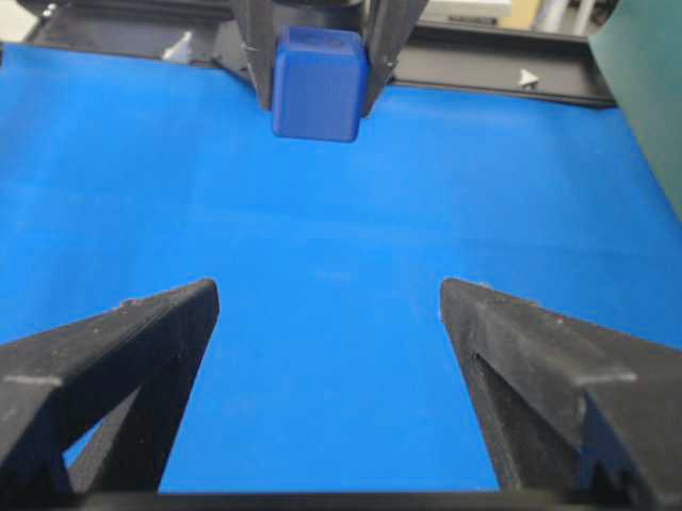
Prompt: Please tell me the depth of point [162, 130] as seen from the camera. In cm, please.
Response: The depth is 65.5 centimeters.

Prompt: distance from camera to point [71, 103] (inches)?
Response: That's 26.3 inches.

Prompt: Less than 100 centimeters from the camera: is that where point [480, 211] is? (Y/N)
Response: Y.

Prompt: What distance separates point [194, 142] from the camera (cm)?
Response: Approximately 64.8 centimeters.

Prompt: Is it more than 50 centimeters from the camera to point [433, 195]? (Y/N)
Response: Y.

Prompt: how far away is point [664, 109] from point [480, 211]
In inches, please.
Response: Approximately 9.7 inches.

